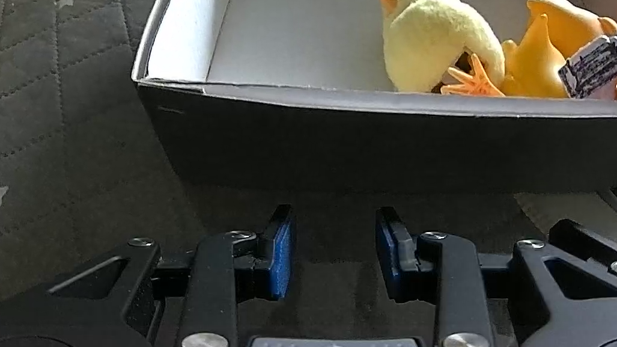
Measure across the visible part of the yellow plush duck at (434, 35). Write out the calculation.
Real size ~ 5.3 cm
Opposite edges: (383, 42), (491, 28)
Size in pixels = sqrt((491 - 383)**2 + (42 - 28)**2) = 109 px
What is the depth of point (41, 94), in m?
0.24
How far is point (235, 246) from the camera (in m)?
0.10
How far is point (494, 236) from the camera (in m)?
0.19
